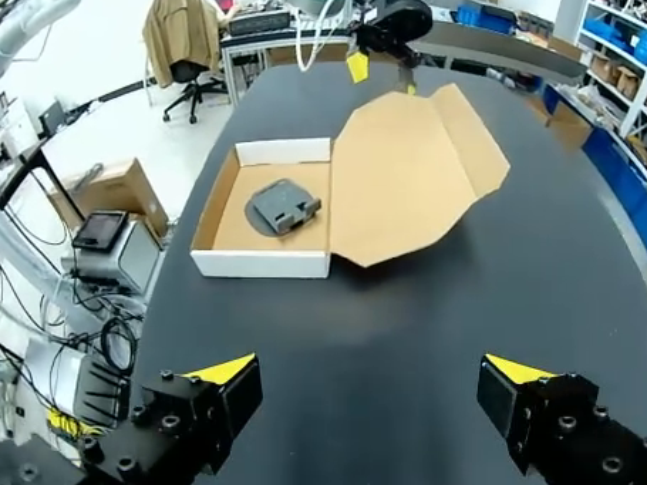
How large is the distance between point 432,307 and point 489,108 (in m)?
0.539

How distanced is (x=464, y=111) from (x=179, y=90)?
10.636 ft

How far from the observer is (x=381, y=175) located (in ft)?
1.001

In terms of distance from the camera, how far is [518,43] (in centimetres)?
131.9

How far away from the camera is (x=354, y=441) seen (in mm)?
205

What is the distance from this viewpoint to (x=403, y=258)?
1.037 feet

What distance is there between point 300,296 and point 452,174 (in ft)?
0.617

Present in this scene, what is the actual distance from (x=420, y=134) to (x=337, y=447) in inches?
12.64

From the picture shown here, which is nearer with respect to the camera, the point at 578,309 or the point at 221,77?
the point at 578,309

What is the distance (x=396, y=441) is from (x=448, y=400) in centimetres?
6.0

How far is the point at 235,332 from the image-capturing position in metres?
0.274

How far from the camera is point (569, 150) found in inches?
54.80

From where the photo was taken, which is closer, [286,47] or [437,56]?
[286,47]

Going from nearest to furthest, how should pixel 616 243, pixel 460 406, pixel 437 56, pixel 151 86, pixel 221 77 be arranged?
pixel 460 406 < pixel 616 243 < pixel 437 56 < pixel 221 77 < pixel 151 86

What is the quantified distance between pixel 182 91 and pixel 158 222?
5.766ft

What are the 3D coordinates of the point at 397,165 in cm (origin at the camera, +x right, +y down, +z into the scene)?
(7.5, -8.1, 30.0)

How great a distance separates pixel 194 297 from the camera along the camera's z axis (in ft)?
0.984

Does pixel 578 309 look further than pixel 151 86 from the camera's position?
No

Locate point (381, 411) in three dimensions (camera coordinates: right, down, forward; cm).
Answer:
(4.5, 14.2, 21.9)

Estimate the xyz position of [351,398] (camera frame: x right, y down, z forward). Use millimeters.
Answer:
(20, 132, 229)

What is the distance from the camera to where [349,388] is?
0.770 ft

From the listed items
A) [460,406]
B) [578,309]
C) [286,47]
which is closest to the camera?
[460,406]

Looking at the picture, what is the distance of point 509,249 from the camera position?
313 mm
